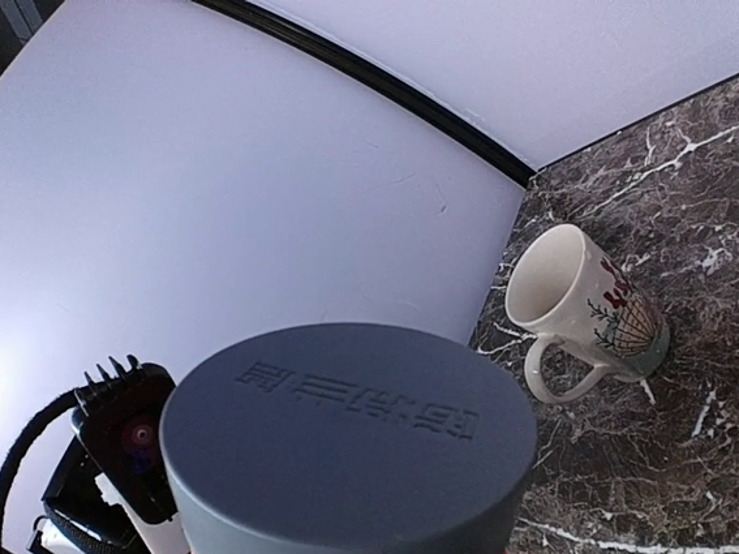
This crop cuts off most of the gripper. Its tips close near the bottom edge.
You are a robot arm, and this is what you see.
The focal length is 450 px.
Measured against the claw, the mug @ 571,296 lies right.
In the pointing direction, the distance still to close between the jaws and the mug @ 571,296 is 20.4 cm.
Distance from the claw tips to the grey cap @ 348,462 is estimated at 4.6 cm.
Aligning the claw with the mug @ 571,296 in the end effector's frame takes 15.8 cm right and 2.6 cm down.
